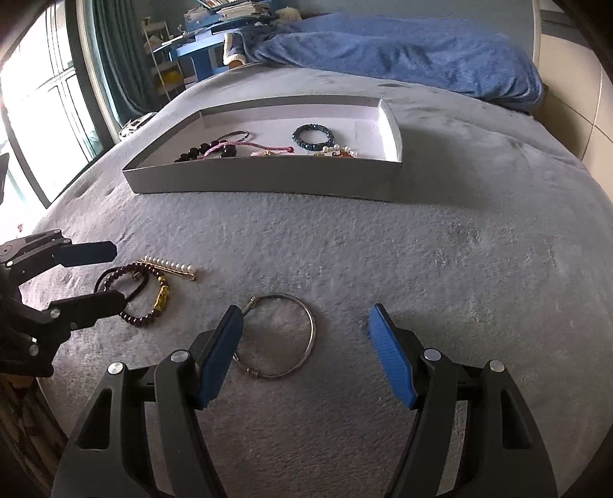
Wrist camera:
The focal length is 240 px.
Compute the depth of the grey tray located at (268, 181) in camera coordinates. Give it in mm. Around 183 millimetres.
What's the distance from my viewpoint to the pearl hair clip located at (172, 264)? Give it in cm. About 14.6 centimetres.
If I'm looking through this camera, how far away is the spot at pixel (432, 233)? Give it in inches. The depth is 5.9 inches.
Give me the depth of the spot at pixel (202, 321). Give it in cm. Close to 12.3 centimetres.
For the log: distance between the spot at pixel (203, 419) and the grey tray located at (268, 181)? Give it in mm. I'd say 170 millimetres.
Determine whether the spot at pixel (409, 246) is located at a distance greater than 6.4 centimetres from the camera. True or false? true
